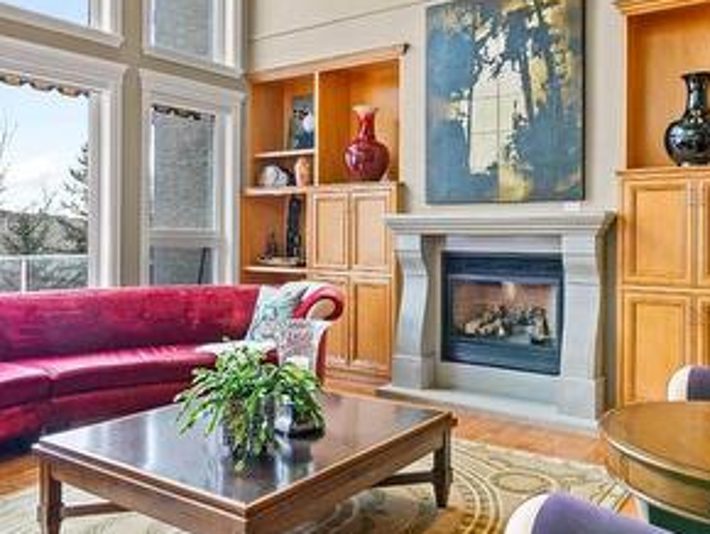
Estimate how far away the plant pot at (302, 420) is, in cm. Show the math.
Edge pixels: (275, 425), (324, 425)
Real size ≈ 17.8 cm
Size in the image = 324 − 275 = 49 px
Focal length ≈ 650 px
Depth = focal length × real size ÷ size in the image = 650 × 17.8 ÷ 49 = 236.1 cm
